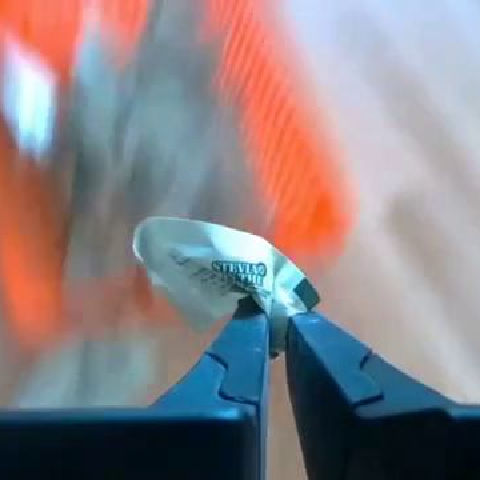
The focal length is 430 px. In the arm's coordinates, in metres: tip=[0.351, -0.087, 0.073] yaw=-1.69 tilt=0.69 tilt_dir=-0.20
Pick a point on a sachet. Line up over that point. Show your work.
Sachet: at (212, 279)
Spot straight below the gripper: (250, 344)
Gap right in the picture ≈ -0.017 m
Gap up in the picture ≈ 0.007 m
Picture right, in the arm's axes = (cos(yaw), sin(yaw)) = (cos(-1.69), sin(-1.69)) = (-0.119, -0.993)
Picture up, in the arm's axes = (-sin(yaw), cos(yaw)) = (0.993, -0.119)
Move = gap right · picture right + gap up · picture up = -0.017 · (-0.119, -0.993) + 0.007 · (0.993, -0.119) = (0.009, 0.016) m
Goal = tip + move = (0.351, -0.087) + (0.009, 0.016) = (0.360, -0.071) m
Distance to move = √(0.009² + 0.016²) = 0.018 m
Lined up before moving (within 0.02 m)? 0.018 < 0.02, so yes
